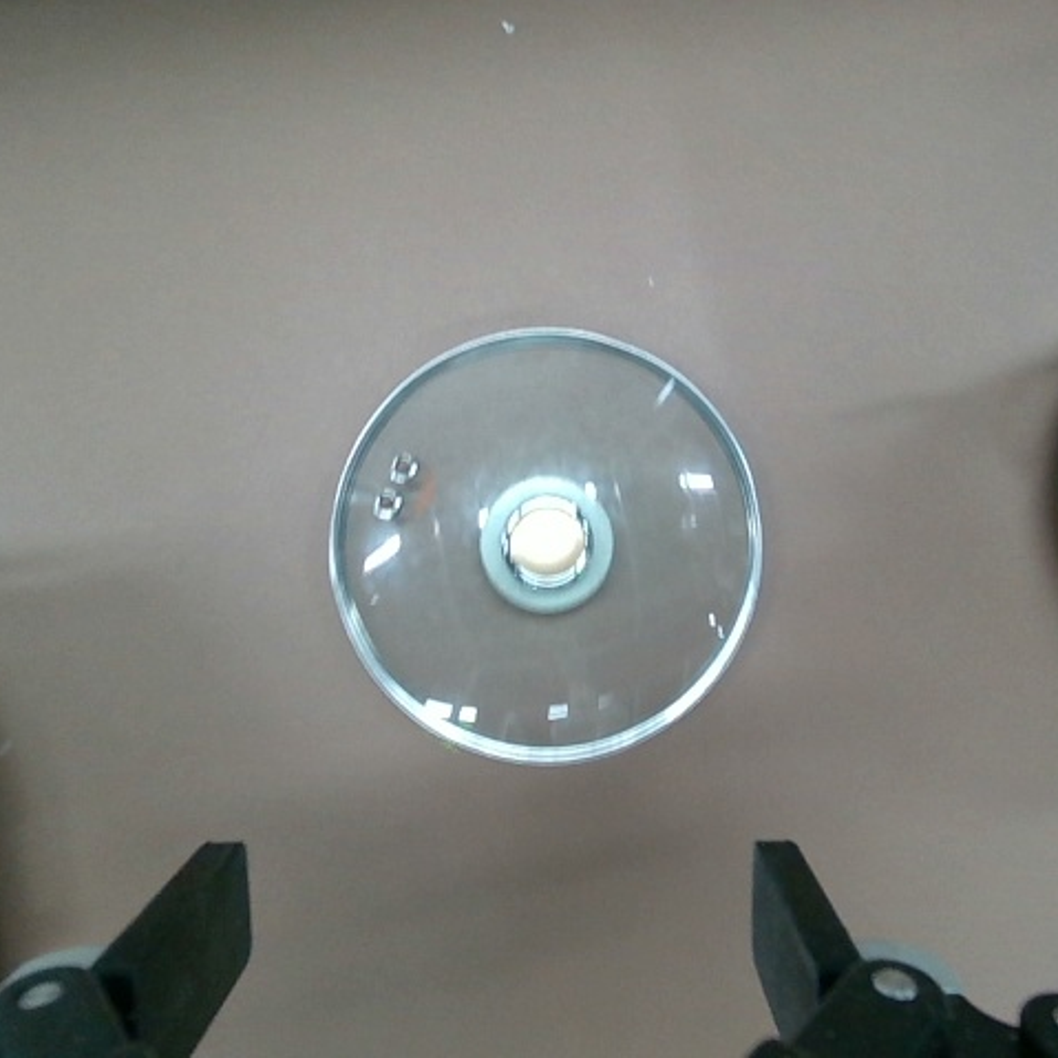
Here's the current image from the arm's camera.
- Edge to edge, how wide is the lid at pixel <546, 533>? Give it in mm.
= 241
- Could you estimate how far the lid at pixel <546, 533> is from the camera? Give it in mm.
= 443
